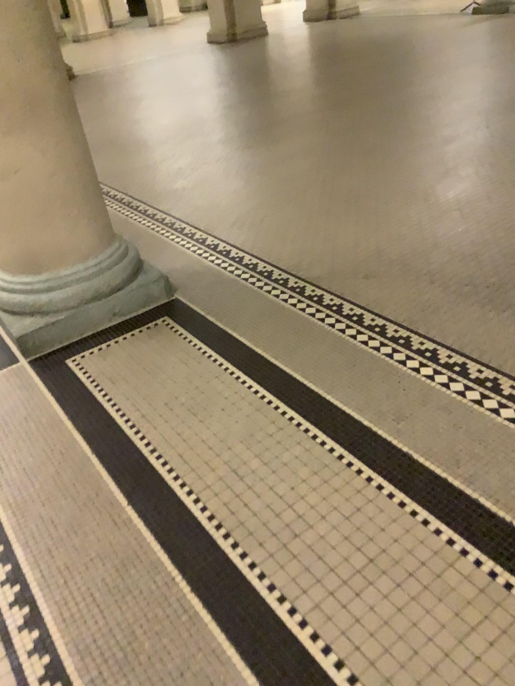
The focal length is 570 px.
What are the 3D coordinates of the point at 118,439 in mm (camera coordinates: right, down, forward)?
(-465, 350, 1910)

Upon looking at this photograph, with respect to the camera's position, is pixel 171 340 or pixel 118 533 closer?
pixel 118 533

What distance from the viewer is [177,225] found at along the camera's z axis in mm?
3533

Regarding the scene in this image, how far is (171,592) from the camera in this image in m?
1.40

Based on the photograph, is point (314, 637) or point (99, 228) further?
point (99, 228)

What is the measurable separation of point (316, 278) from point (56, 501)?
5.06 feet

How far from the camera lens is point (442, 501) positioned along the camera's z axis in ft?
5.00

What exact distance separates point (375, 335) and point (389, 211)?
1.27 meters

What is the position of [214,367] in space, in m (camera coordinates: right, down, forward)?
(-0.16, 0.12, 2.20)

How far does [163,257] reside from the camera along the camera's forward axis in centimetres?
315

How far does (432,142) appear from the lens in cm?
425

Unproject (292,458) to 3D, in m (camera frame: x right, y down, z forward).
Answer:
(0.11, 0.38, 1.74)

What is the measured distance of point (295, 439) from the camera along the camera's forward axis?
181 centimetres

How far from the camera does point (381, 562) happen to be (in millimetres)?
1399

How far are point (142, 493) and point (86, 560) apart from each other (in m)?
0.24

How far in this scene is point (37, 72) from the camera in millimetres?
2094

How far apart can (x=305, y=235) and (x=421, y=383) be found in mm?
1397

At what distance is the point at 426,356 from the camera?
6.86ft

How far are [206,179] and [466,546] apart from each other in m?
3.39

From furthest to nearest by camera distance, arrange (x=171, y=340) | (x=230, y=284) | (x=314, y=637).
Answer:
(x=230, y=284)
(x=171, y=340)
(x=314, y=637)

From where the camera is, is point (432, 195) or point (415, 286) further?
point (432, 195)

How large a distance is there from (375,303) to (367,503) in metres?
1.11

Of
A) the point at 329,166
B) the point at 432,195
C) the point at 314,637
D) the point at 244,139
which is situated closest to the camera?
the point at 314,637
